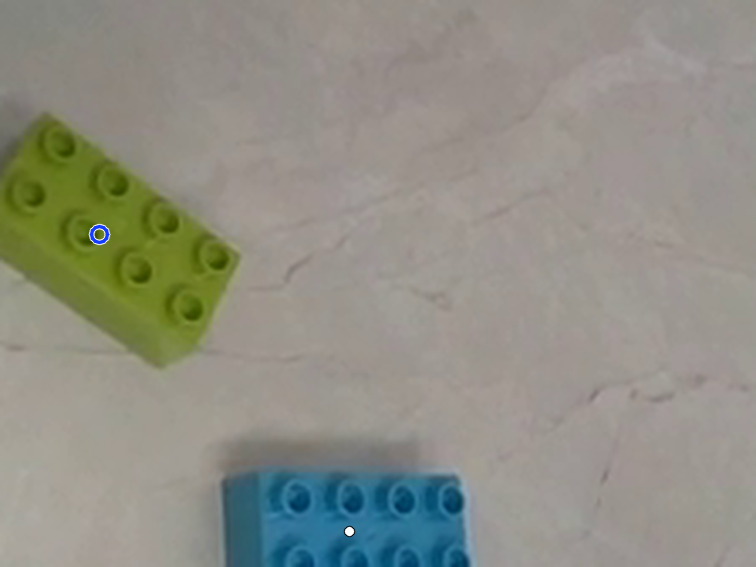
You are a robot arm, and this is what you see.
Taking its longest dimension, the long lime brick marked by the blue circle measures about 6.4 cm.
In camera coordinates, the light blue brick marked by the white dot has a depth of 33.6 cm.
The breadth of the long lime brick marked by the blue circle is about 3.5 cm.
